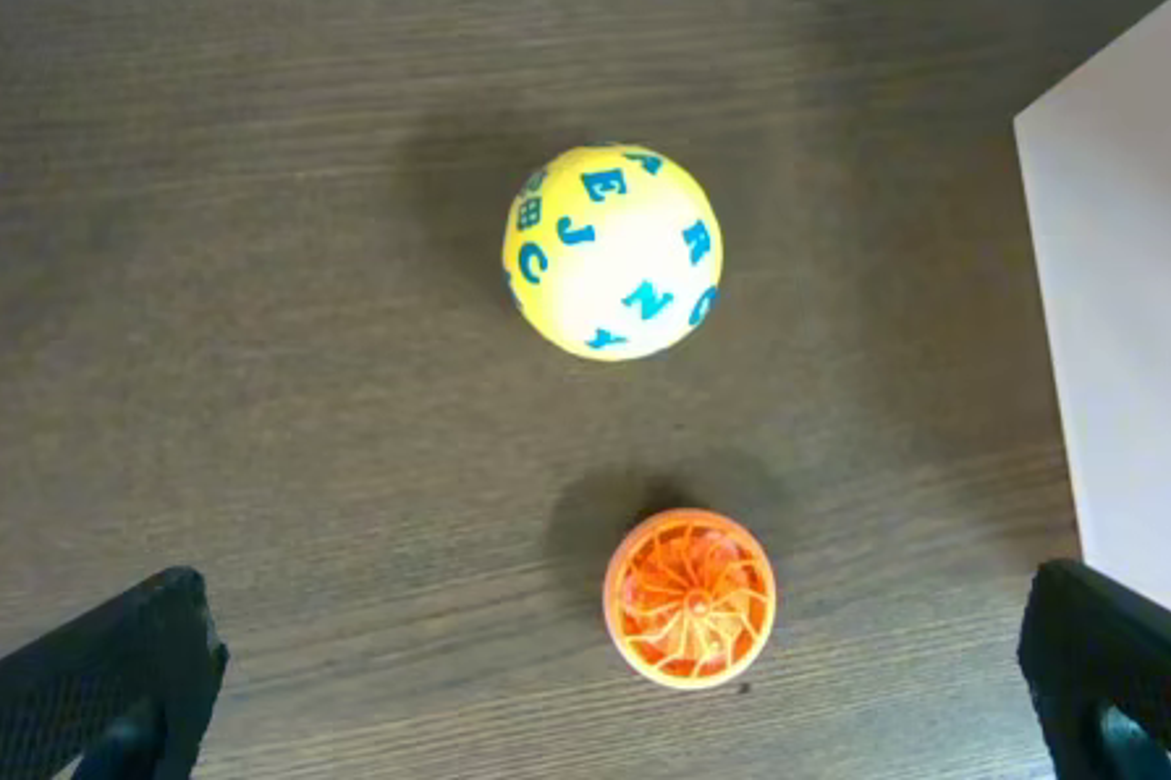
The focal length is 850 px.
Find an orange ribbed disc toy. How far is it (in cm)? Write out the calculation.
Position in the image: (687, 585)
Edges: (688, 509), (688, 687)
Span in the image = 687 - 509 = 178 px
Actual span ~ 5.1 cm
Depth = focal length * actual span / span in the image = 850 * 5.1 / 178 = 24.4 cm
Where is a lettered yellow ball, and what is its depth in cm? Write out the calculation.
Position in the image: (611, 234)
Edges: (504, 252), (721, 252)
Span in the image = 721 - 504 = 217 px
Actual span ~ 6.3 cm
Depth = focal length * actual span / span in the image = 850 * 6.3 / 217 = 24.7 cm
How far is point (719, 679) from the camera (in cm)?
25.2
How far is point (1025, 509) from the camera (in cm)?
29.3
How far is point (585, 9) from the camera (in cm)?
31.4
